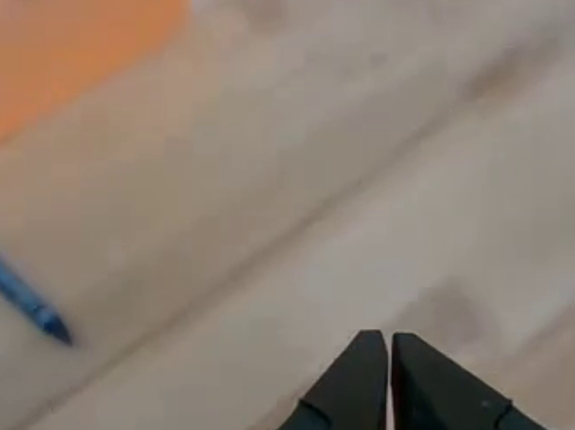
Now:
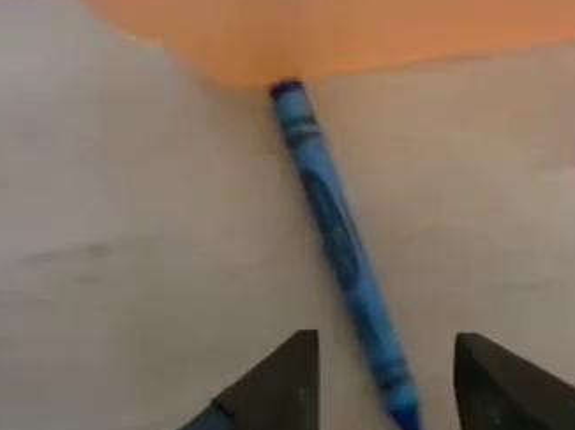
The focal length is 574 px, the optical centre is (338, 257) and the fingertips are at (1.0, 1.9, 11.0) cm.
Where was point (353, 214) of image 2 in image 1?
out of view
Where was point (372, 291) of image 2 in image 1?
[2, 269]
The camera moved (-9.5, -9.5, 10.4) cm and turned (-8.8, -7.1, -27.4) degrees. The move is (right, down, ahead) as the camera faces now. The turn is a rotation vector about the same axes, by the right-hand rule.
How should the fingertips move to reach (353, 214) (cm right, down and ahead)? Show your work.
Match in image 1: out of view, so can't triangulate
Estimated depth ≈ 14.0 cm
Right of the camera = (x - centre x) * depth / focal length = (353 - 338) * 14.0 / 574 = 0.4 cm
Down from the camera = (y - centre y) * depth / focal length = (214 - 257) * 14.0 / 574 = -1.0 cm
Offset = (right, down, depth) - fingertips = (0.4, -1.0, 14.0) - (1.0, 1.9, 11.0) = (-0.6, -2.9, 3.0) cm
Between the fingers? no
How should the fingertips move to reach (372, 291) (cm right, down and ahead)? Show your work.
Match in image 1: (2, 269)
Lens distortion: small
With the camera's turn undone = (2, 269) rotated by (8.8, 7.1, 27.4) degrees = (132, 50)
Disparity in y = 50 - 291 = -241 px
Pixels from centre = 50 - 257 = -207 px
Depth = (focal length * move down - pixels from centre * move ahead) / disparity = (574 * (-9.5) - (-207) * 10.4) / (-241) = (-5453 - (-2152.8)) / (-241) = -3300.2 / (-241) = 13.7 cm
Right of the camera = (x - centre x) * depth / focal length = (372 - 338) * 13.7 / 574 = 0.8 cm
Down from the camera = (y - centre y) * depth / focal length = (291 - 257) * 13.7 / 574 = 0.8 cm
Offset = (right, down, depth) - fingertips = (0.8, 0.8, 13.7) - (1.0, 1.9, 11.0) = (-0.2, -1.1, 2.7) cm
Between the fingers? no
